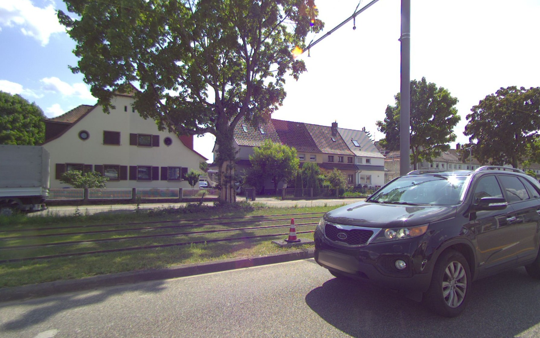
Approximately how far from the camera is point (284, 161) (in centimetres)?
3400

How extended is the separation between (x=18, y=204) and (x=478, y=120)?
134ft

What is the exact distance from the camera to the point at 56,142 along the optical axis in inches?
929

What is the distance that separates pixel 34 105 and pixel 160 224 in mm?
39484

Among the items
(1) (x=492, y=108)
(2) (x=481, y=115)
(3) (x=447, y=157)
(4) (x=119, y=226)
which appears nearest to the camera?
(4) (x=119, y=226)

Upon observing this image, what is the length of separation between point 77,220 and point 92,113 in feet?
56.7

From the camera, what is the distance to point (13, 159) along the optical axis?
11.5 m

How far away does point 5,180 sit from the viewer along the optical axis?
11.3 m

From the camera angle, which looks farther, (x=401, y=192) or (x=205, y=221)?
(x=205, y=221)

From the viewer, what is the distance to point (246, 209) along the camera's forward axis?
14473mm

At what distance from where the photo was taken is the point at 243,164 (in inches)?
1414

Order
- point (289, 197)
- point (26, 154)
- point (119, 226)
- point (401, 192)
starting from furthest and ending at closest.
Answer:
1. point (289, 197)
2. point (26, 154)
3. point (119, 226)
4. point (401, 192)

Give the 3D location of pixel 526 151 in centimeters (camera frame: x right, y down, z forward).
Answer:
(3117, -204, 3595)

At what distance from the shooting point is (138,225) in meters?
9.87

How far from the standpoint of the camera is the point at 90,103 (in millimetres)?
28437

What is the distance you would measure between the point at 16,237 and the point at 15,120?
35.2 metres

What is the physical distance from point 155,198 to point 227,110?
809 cm

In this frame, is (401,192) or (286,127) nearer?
(401,192)

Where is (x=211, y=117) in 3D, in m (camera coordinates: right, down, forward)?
(-3.55, -2.98, 18.02)

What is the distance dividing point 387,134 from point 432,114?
343cm

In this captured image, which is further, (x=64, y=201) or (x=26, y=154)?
(x=64, y=201)

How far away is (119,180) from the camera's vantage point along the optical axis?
1011 inches

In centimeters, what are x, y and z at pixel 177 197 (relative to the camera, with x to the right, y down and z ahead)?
(-688, 205, 2227)
